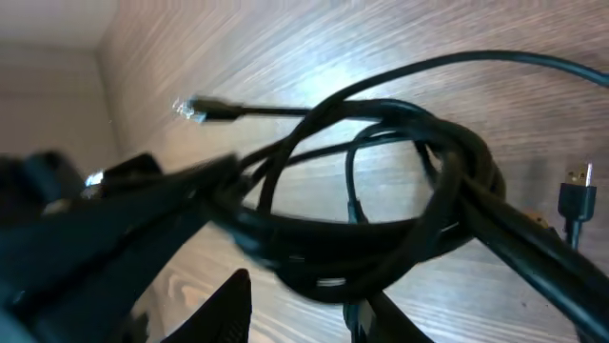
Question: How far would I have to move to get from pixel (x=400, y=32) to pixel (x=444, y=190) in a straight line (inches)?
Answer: 7.9 inches.

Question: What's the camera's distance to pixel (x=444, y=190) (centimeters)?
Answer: 8.7 centimeters.

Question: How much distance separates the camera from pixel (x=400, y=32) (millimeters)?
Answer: 246 millimeters.

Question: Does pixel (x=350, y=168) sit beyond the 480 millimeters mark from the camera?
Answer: No.

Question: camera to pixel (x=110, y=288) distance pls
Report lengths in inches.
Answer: 3.9 inches.

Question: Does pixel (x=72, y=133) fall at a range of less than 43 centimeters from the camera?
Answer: No.

